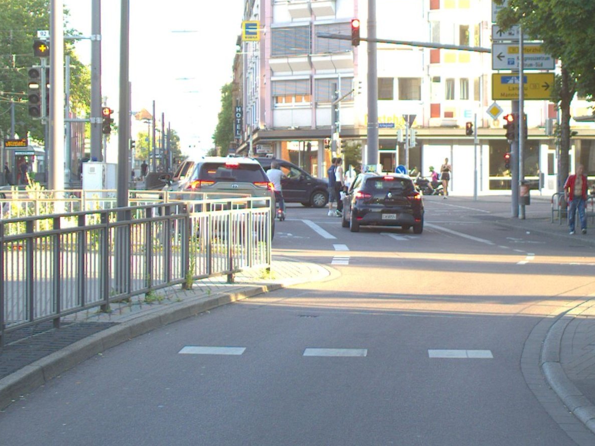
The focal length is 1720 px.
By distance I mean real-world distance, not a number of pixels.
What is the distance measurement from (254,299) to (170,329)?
283cm

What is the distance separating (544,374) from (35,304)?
397 centimetres

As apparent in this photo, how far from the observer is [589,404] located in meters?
11.2

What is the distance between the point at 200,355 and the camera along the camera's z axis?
550 inches

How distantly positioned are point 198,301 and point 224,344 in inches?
112

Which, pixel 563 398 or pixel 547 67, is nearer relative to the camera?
pixel 563 398

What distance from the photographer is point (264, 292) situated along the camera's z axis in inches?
746

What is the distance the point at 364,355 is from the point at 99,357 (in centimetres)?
226

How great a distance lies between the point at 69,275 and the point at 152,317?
180 centimetres

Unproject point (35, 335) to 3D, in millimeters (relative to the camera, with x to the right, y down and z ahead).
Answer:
(-2099, 891, 13815)

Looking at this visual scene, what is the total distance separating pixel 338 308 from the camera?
715 inches

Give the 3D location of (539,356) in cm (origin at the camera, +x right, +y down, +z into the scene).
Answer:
(199, 108, 1416)

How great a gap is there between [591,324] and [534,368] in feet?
12.3

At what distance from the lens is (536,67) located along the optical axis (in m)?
52.7

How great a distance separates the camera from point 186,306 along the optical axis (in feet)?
56.0

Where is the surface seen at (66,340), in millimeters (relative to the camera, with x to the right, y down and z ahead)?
(-1878, 947, 14002)

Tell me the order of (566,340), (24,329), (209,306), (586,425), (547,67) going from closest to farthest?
1. (586,425)
2. (24,329)
3. (566,340)
4. (209,306)
5. (547,67)

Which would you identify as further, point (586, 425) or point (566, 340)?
point (566, 340)

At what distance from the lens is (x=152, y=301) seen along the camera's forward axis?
57.1 ft

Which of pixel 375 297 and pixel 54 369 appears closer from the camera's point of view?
pixel 54 369

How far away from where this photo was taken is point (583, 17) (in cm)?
3264

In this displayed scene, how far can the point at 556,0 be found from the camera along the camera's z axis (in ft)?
108

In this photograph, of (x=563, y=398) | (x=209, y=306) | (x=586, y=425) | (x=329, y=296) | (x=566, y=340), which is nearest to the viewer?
(x=586, y=425)
